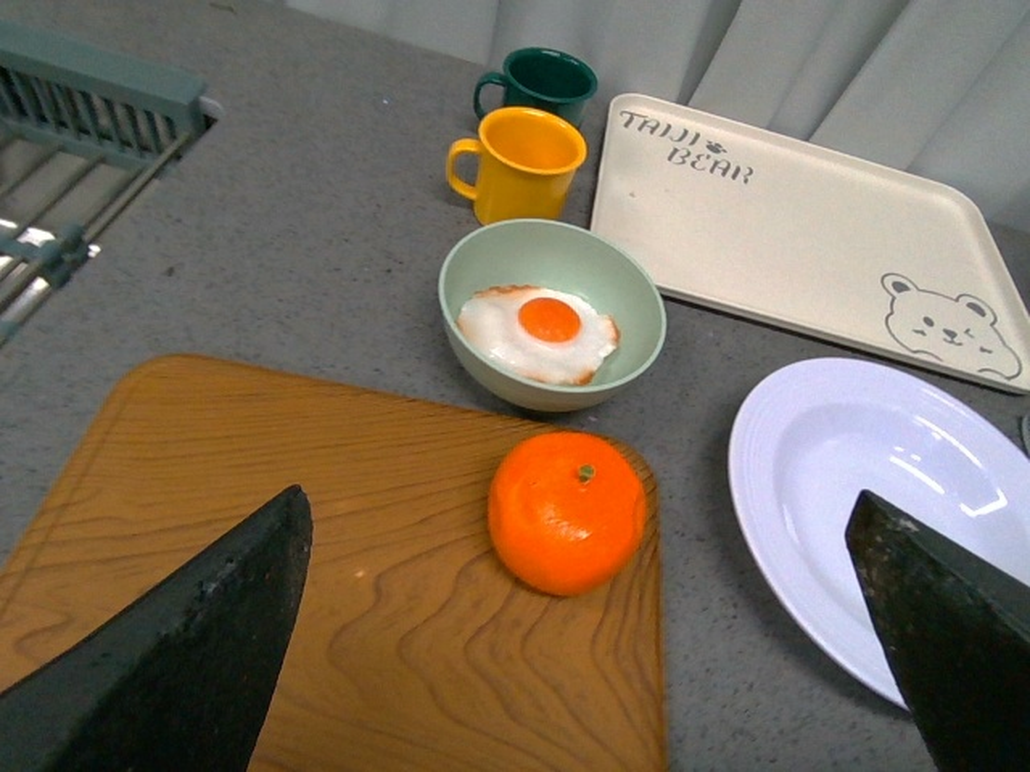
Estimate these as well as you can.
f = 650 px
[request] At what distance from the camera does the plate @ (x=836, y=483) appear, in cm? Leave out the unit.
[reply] 39.3
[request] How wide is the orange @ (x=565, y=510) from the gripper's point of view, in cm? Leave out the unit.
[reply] 7.3
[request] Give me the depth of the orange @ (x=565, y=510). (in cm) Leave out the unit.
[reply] 27.7
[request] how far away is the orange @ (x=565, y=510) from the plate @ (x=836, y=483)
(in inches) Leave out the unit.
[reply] 8.3
